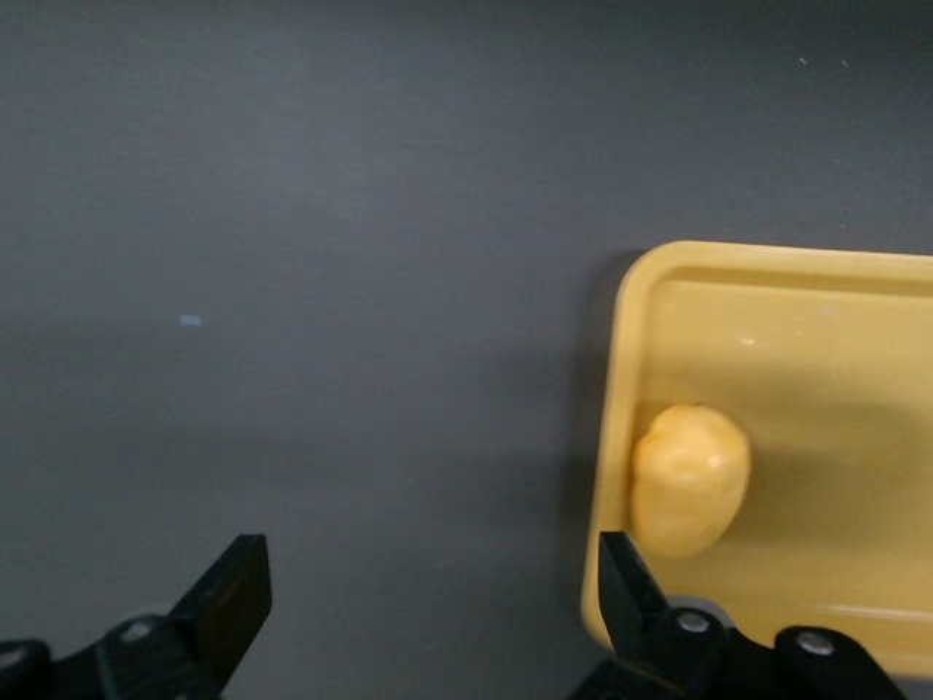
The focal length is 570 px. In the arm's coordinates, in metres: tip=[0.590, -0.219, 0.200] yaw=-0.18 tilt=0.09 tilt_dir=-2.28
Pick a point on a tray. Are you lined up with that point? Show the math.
Tray: at (808, 343)
Where the gripper would land: (469, 401)
Gap right in the picture ~ 0.210 m
Gap up in the picture ~ 0.034 m
Picture right, in the arm's axes = (cos(yaw), sin(yaw)) = (cos(-0.18), sin(-0.18)) = (0.984, -0.179)
Picture up, in the arm's axes = (-sin(yaw), cos(yaw)) = (0.179, 0.984)
Move = gap right * picture right + gap up * picture up = 0.210 * (0.984, -0.179) + 0.034 * (0.179, 0.984) = (0.213, -0.004) m
New position = tip + move = (0.590, -0.219) + (0.213, -0.004) = (0.803, -0.223) m
Distance to move = sqrt(0.213**2 + (-0.004)**2) = 0.213 m
Lined up (within 0.02 m)? 0.213 >= 0.02, so no
